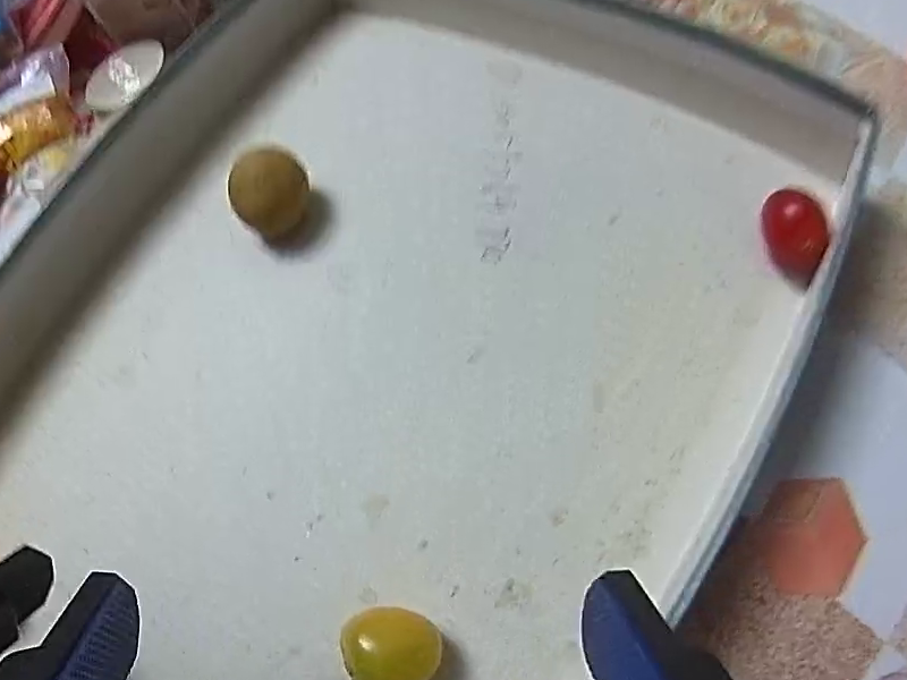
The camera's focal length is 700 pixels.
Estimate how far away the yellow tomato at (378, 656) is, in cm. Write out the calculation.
Real size: about 2.3 cm
Edges: (341, 656), (446, 656)
Size in the image = 446 - 341 = 105 px
Distance from the camera = focal length * real size / size in the image = 700 * 2.3 / 105 = 15.3 cm
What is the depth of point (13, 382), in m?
0.222
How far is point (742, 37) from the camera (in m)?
0.198
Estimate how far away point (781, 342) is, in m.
0.158
